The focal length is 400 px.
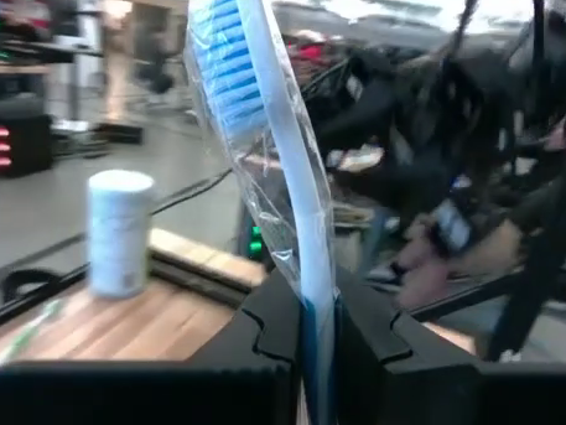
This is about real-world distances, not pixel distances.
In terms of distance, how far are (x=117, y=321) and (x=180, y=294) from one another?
0.465 feet

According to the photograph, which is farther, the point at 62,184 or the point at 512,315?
the point at 62,184

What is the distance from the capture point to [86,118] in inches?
182.72

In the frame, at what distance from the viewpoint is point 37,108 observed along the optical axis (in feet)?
11.85

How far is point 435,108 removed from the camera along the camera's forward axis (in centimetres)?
30.7

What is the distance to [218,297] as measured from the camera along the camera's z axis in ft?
2.58

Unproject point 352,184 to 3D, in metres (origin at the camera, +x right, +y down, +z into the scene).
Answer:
(0.051, -0.021, 0.297)

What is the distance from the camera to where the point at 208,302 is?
0.79 metres

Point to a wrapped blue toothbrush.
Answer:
(245, 125)

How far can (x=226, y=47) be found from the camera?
0.280 feet

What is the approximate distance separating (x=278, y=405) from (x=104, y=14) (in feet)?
17.98

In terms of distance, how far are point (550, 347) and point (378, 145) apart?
8.921 ft

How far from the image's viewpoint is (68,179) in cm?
363.5

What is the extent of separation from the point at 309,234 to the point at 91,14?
538.2 centimetres

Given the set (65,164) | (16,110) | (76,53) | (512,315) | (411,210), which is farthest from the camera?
(76,53)

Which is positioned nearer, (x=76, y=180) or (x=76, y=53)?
(x=76, y=180)

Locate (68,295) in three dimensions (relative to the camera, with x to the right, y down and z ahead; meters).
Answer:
(-0.395, 0.153, 0.725)

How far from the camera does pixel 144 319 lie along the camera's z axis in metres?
0.70
